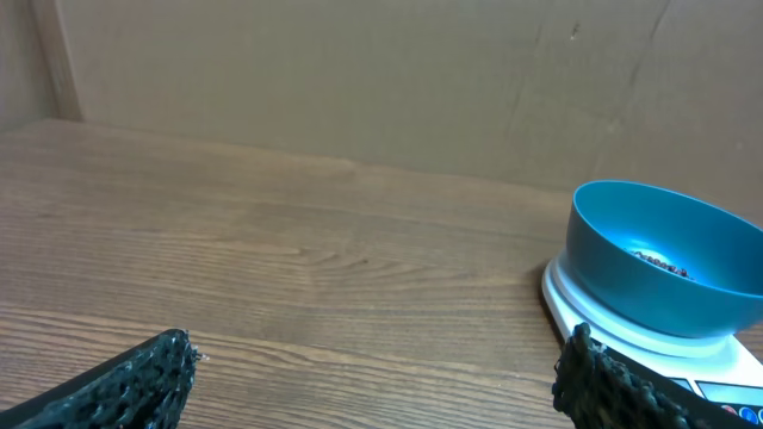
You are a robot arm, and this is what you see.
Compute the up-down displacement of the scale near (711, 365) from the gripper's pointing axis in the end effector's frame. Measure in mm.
164 down
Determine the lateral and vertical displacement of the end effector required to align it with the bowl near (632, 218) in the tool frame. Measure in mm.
256 to the right / 105 down
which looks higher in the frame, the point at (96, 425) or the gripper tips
the gripper tips
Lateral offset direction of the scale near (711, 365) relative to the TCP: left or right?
right
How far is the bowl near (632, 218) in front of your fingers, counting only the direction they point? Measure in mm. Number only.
284
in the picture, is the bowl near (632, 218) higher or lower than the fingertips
higher
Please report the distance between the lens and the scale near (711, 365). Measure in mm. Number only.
298
